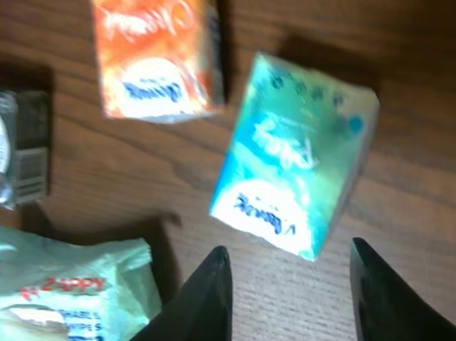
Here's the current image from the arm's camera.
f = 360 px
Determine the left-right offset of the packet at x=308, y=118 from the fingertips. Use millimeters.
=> Probably 10mm right.
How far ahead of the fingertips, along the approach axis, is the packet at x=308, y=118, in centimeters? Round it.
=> Around 6cm forward.
